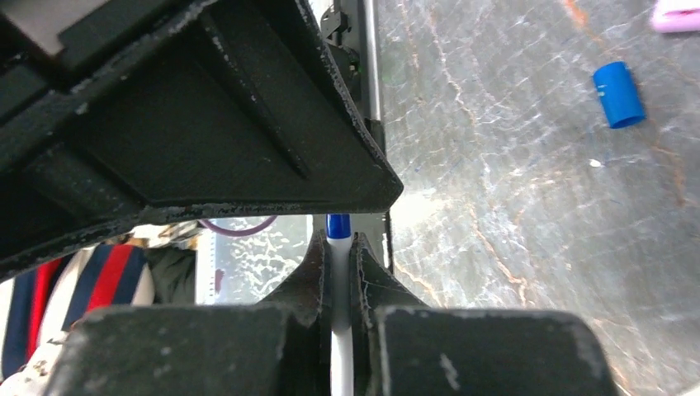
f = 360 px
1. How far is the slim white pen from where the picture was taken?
The depth at the slim white pen is 4.3 inches.
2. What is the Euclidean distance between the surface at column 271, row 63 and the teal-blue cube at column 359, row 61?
I can't find the teal-blue cube in this picture.
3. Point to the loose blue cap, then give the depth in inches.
column 619, row 94, 6.9 inches
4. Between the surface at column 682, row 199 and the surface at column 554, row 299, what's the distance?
Measured in 3D, the distance from the surface at column 682, row 199 to the surface at column 554, row 299 is 3.1 inches.
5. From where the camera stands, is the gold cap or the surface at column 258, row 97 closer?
This photo doesn't show any gold cap.
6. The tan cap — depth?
I don't see a tan cap.
